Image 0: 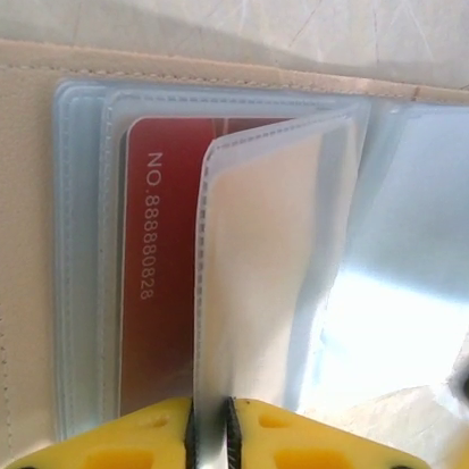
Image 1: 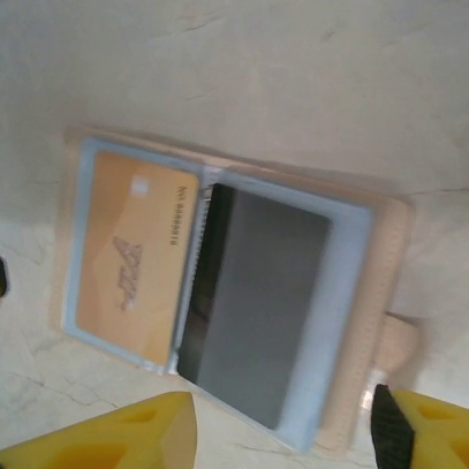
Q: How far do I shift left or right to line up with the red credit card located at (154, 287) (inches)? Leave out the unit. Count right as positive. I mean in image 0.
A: -0.4
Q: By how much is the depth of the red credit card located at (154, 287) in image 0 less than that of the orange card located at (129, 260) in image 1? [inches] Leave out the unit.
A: 4.5
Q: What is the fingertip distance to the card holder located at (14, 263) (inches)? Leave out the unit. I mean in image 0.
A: 2.0
